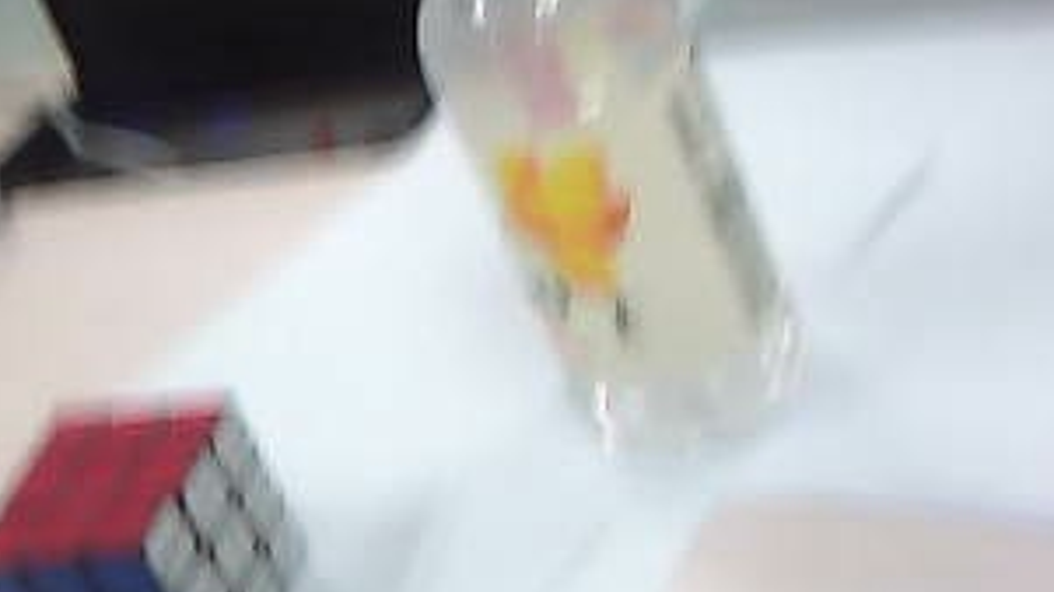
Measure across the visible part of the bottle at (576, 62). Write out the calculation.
Real span ≈ 6.0 cm
Edge pixels: (447, 109), (681, 25)
Apparent span = sqrt((681 - 447)^2 + (109 - 25)^2) = 249 px
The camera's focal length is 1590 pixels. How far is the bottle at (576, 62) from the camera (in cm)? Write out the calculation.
Depth = focal length * real span / apparent span = 1590 * 6.0 / 249 = 38.3 cm
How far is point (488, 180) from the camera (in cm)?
40.0
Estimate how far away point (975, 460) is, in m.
0.383
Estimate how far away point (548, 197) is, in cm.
38.4
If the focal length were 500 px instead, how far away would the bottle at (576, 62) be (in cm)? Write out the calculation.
Depth = focal length * real span / apparent span = 500 * 6.0 / 249 = 12.0 cm
